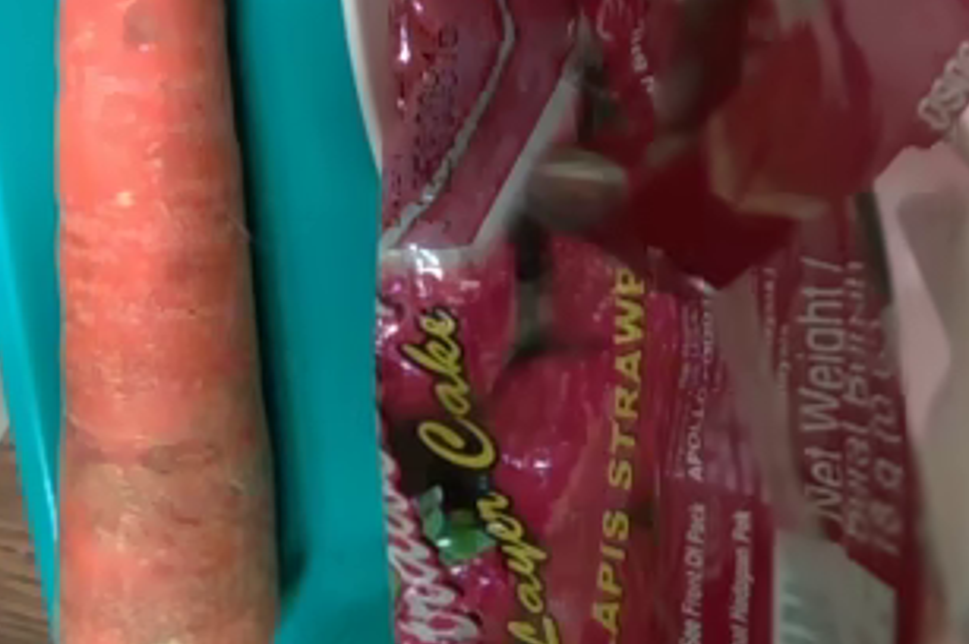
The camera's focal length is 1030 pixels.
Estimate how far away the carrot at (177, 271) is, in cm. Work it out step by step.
Actual size ~ 2.1 cm
Endpoints: (61, 271), (247, 271)
Size in pixels = 247 - 61 = 186 px
Distance from the camera = focal length * actual size / size in pixels = 1030 * 2.1 / 186 = 11.6 cm
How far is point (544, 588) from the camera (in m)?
0.102
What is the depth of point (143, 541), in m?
0.128
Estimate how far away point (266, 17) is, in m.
0.121
